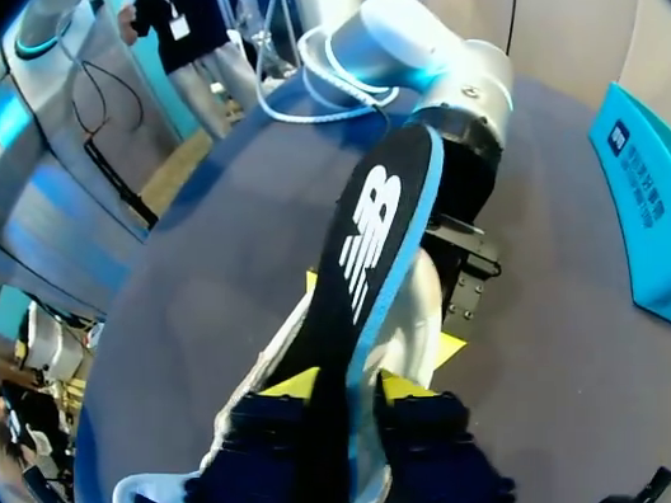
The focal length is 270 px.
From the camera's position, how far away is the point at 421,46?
18.8 centimetres

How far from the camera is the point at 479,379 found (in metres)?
0.174

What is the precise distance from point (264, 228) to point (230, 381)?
6.36 inches

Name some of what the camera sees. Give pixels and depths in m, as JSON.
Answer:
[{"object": "insole", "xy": [371, 250], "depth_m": 0.107}]

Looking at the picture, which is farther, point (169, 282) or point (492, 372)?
point (169, 282)

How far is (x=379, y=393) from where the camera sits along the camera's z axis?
92mm

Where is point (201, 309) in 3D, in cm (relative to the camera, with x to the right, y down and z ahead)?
(-13.8, 5.7, 24.6)

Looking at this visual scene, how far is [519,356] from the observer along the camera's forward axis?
17.5cm

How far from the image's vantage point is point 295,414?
0.074 metres

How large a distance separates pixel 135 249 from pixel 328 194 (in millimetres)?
610

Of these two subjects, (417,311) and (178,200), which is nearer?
(417,311)

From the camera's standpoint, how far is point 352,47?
21.4 cm

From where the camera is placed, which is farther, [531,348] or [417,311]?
[531,348]

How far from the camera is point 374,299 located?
0.321 feet

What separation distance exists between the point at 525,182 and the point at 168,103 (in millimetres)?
2481

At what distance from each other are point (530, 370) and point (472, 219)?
0.463ft

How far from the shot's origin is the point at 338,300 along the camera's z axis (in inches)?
4.56

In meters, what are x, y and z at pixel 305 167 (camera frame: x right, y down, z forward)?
(-0.038, -0.106, 0.324)
